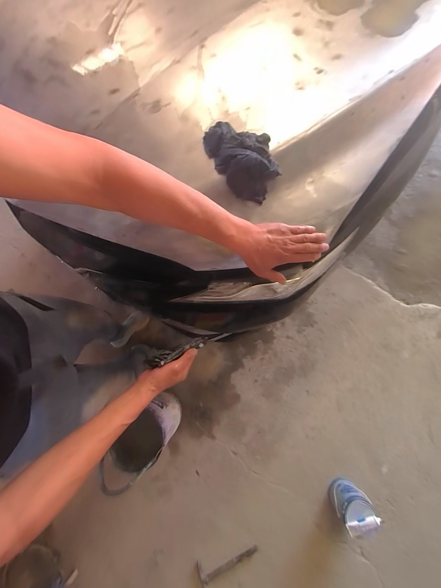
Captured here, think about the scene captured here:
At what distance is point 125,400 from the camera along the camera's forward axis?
1.383 feet

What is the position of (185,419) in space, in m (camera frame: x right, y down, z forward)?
(-0.214, 0.757, 1.273)

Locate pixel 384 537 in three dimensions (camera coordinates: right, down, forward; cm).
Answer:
(83.2, 123.2, 106.9)

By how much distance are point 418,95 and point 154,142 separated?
61.7 centimetres

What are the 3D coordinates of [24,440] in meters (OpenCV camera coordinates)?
(-0.447, 0.335, 0.481)

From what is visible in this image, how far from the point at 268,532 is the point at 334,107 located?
5.722ft

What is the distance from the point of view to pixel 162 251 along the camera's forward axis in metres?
0.46

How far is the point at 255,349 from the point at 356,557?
110.6 centimetres

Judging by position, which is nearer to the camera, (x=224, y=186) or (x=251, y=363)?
(x=224, y=186)

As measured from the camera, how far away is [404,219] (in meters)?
1.55

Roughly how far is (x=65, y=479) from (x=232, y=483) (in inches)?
45.18

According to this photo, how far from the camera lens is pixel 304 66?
485 millimetres

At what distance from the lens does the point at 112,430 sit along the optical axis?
390mm

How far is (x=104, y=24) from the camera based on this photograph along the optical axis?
512 millimetres

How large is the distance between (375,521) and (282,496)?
416 millimetres

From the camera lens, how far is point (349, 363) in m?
1.29

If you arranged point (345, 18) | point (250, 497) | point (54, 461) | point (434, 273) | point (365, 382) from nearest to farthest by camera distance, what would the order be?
point (54, 461)
point (345, 18)
point (250, 497)
point (365, 382)
point (434, 273)

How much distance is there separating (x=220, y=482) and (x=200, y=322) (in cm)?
98.5

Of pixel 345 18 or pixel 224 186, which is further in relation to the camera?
pixel 345 18

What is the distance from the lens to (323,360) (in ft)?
4.28

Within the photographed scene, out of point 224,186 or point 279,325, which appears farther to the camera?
point 279,325

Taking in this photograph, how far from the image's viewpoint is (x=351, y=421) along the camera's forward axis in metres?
1.20

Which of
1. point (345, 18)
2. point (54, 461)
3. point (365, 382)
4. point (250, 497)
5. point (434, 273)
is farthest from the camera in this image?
point (434, 273)
